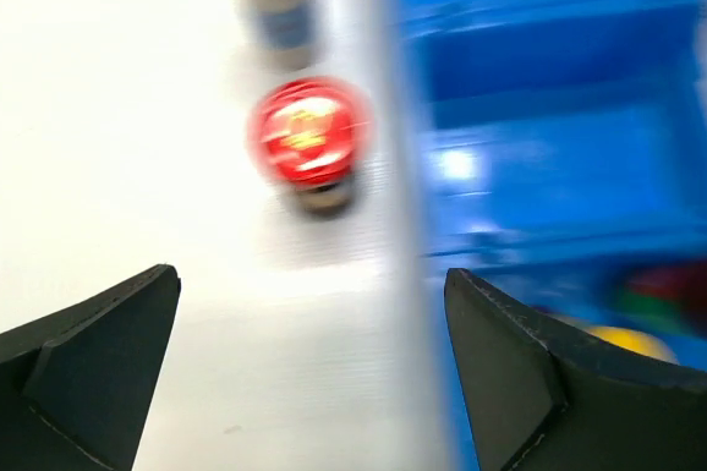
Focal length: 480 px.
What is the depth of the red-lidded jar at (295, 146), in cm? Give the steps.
Physical size ≈ 6.1 cm
Endpoints: (258, 146), (363, 146)
Size in pixels = 363 - 258 = 105 px
Distance from the camera = focal length · physical size / size in pixels = 480 · 6.1 / 105 = 27.9 cm
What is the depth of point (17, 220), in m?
0.426
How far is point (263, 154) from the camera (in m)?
0.278
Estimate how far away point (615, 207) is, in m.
0.387
